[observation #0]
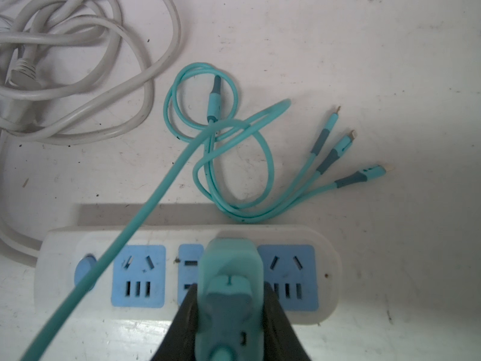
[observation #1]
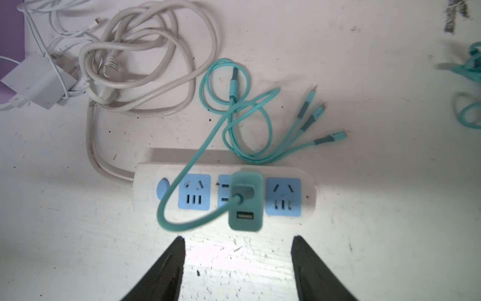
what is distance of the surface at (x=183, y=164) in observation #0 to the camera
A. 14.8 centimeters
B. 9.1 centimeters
A

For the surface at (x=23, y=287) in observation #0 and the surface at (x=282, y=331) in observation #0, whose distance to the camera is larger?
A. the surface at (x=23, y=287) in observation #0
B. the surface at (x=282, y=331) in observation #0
A

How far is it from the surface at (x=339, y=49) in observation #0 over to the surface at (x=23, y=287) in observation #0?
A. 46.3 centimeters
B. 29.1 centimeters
B

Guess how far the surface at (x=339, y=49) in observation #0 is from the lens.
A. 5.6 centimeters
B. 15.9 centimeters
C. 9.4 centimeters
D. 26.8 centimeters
B

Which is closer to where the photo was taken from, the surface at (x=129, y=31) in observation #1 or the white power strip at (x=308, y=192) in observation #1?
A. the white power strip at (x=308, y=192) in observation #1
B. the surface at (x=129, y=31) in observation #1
A

